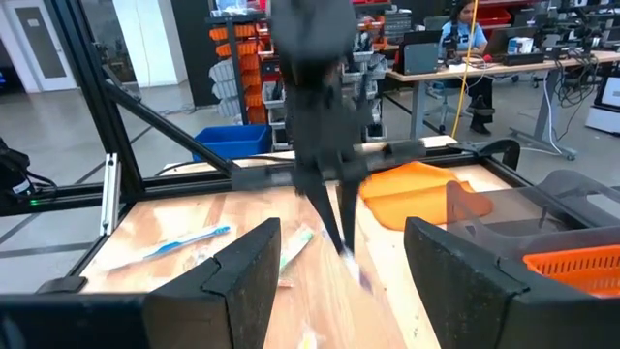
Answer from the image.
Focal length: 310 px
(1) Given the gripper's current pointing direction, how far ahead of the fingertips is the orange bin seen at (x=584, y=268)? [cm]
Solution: 18.8 cm.
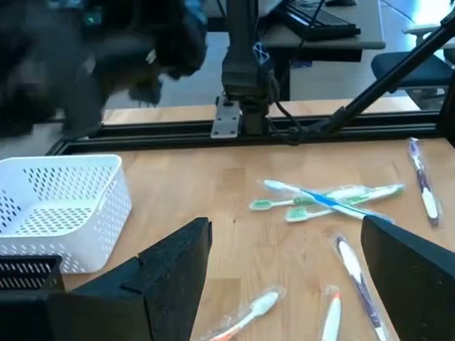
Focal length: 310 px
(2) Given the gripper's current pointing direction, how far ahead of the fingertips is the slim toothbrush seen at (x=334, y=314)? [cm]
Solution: 15.4 cm.
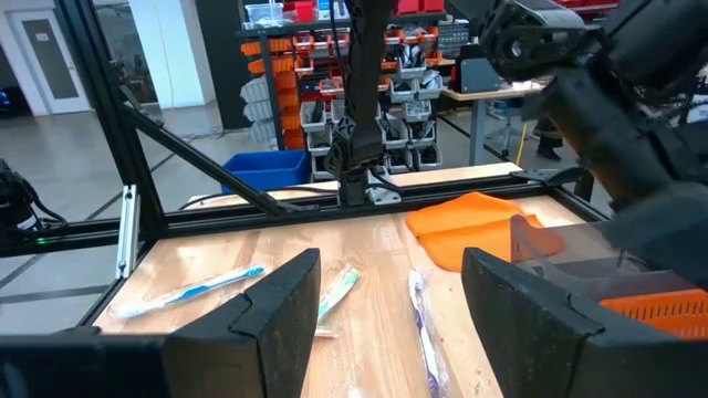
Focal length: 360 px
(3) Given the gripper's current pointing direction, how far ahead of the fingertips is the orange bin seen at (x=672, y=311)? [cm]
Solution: 18.5 cm.
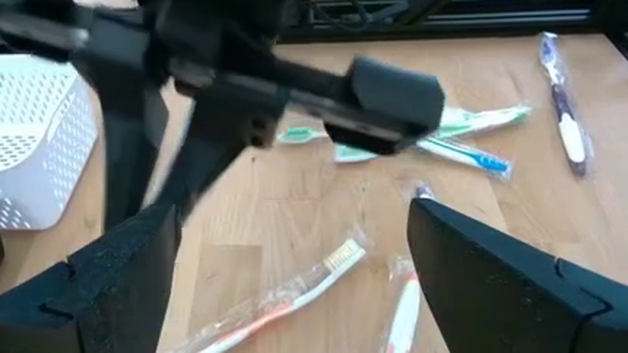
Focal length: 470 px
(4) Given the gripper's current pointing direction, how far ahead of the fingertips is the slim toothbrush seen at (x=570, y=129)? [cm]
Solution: 29.3 cm.
